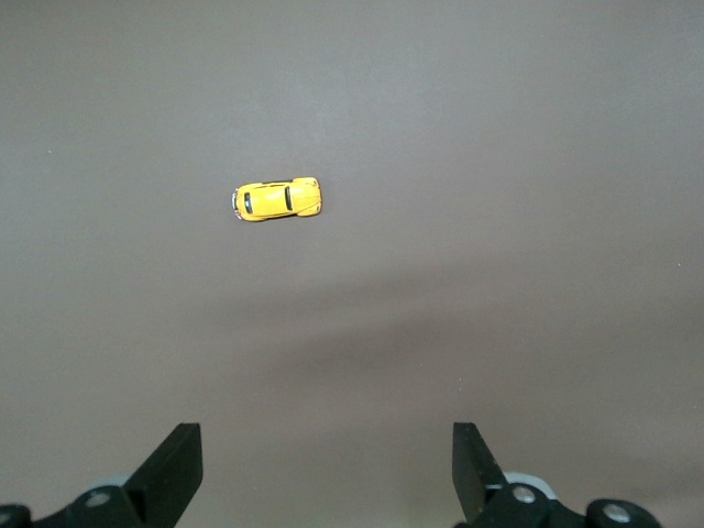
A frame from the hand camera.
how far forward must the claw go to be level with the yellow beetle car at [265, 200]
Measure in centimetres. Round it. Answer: It's 37 centimetres.
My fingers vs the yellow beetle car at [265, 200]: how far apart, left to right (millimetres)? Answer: Approximately 100 millimetres to the left.
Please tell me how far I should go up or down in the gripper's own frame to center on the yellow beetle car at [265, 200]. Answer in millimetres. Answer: It's 114 millimetres up.
